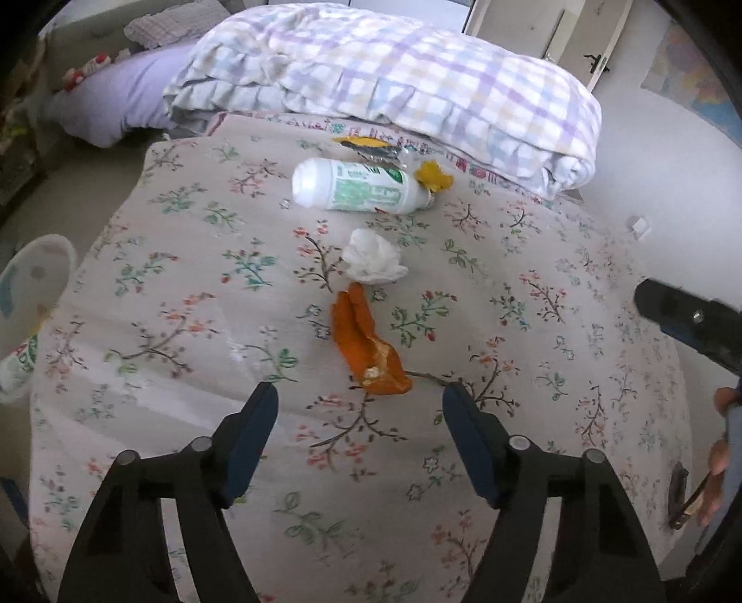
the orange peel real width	2 cm.
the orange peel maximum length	6 cm.
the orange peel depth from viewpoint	15 cm.
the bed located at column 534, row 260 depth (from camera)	25 cm.
